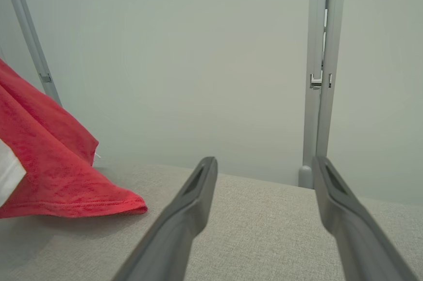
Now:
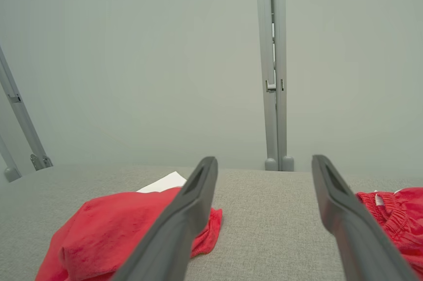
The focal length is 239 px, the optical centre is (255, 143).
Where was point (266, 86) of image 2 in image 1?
[310, 81]
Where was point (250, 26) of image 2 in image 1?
[298, 9]
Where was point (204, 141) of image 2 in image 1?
[232, 140]
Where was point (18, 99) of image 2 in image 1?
[49, 79]
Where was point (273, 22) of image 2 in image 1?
[327, 5]
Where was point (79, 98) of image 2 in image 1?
[107, 82]
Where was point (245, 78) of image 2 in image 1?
[286, 71]
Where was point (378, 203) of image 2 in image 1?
out of view
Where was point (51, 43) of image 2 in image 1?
[82, 22]
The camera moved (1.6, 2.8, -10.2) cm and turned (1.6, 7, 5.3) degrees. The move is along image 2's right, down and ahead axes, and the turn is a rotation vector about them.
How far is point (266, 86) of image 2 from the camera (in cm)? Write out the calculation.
In image 1: (310, 81)
Lens distortion: small
Without the rotation = (310, 81) rotated by (-1.6, -7, -5.3) degrees = (274, 86)
Disparity in x = 274 - 266 = 8 px, too small to triangulate
Depth: about 71.7 cm
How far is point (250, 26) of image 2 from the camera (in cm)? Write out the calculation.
In image 1: (298, 9)
Lens distortion: small
Without the rotation = (298, 9) rotated by (-1.6, -7, -5.3) degrees = (256, 17)
Disparity in y = 17 - 26 = -9 px, too small to triangulate
Depth: about 65.7 cm
